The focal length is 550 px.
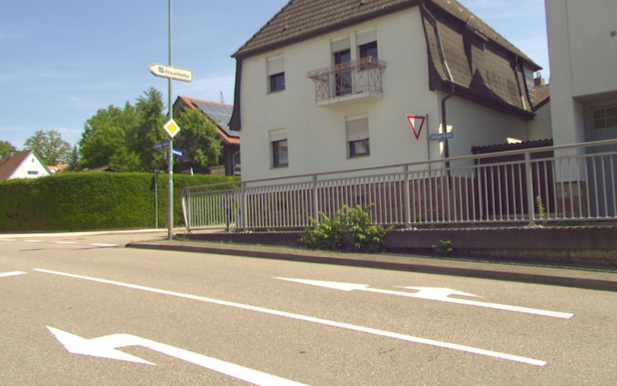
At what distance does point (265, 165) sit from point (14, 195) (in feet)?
50.2

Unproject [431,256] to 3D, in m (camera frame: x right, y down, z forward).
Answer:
(2.33, 1.16, 10.38)

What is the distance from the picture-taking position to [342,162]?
746 inches

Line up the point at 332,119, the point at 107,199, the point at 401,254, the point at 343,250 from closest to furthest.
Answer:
the point at 401,254 < the point at 343,250 < the point at 332,119 < the point at 107,199

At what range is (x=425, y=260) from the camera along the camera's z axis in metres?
10.0

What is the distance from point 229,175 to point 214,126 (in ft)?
13.8

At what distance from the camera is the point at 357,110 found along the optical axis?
18.5 metres

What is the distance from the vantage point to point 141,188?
30.2 metres

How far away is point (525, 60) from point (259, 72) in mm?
12642

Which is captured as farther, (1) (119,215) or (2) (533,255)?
(1) (119,215)

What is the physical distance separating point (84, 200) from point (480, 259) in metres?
23.8

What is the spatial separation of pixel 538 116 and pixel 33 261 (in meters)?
19.3

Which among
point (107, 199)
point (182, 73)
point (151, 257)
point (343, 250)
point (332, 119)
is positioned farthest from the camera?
point (107, 199)

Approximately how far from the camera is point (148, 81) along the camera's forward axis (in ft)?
51.6

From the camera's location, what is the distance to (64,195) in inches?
1119

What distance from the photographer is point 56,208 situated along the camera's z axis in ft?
93.2

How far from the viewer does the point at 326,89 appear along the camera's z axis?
1941 centimetres

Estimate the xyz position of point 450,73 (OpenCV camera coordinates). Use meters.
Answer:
(4.50, -3.68, 17.13)

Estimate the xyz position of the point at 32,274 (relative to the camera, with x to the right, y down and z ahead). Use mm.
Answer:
(-5473, 1566, 11303)

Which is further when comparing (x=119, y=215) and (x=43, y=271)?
(x=119, y=215)

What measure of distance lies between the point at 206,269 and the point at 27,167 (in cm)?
6626

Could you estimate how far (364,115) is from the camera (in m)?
18.3

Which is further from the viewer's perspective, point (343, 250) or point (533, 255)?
point (343, 250)
